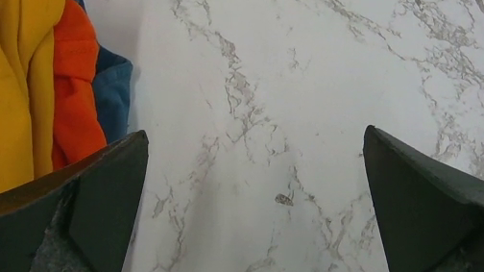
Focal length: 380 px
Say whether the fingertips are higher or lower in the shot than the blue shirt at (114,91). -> lower
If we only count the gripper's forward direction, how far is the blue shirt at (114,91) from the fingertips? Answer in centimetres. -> about 6.8 centimetres
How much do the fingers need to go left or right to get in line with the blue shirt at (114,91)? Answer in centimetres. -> left by 8.7 centimetres
